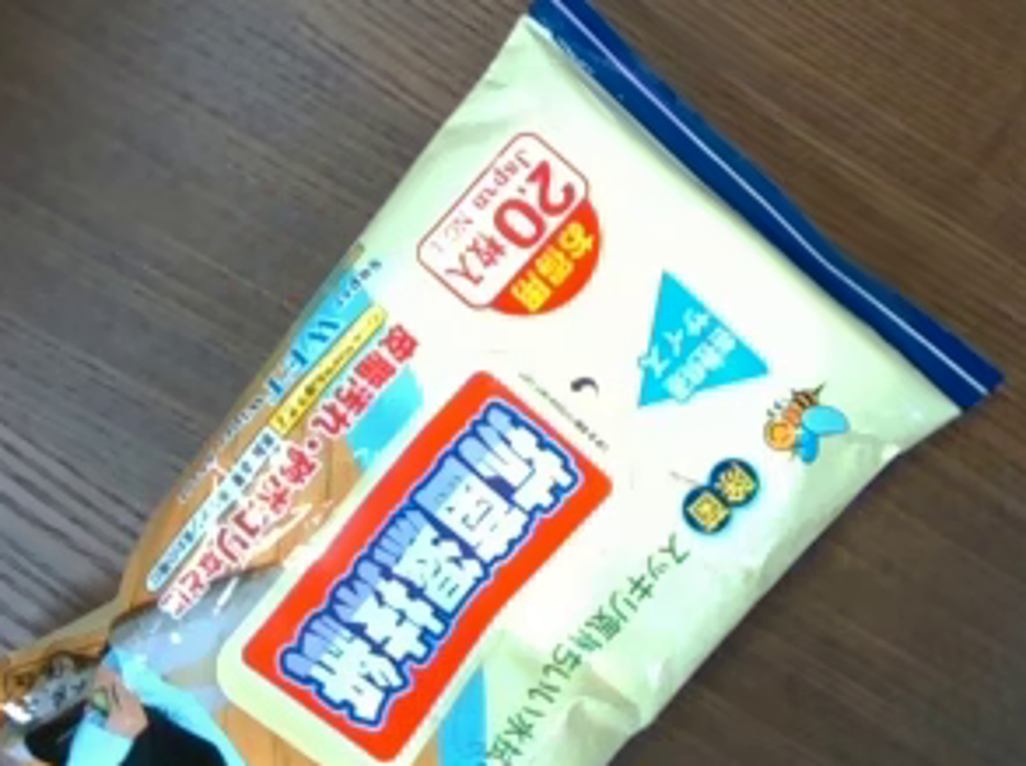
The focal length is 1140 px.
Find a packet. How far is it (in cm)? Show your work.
Pixel: (590, 386)
Edges: (273, 359), (660, 709)
Span in pixels = sqrt((660 - 273)**2 + (709 - 359)**2) = 522 px
Actual span ~ 12.0 cm
Distance = focal length * actual span / span in pixels = 1140 * 12.0 / 522 = 26.2 cm
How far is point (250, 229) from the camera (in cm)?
28.1
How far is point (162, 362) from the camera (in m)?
0.28
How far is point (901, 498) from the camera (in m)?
0.28
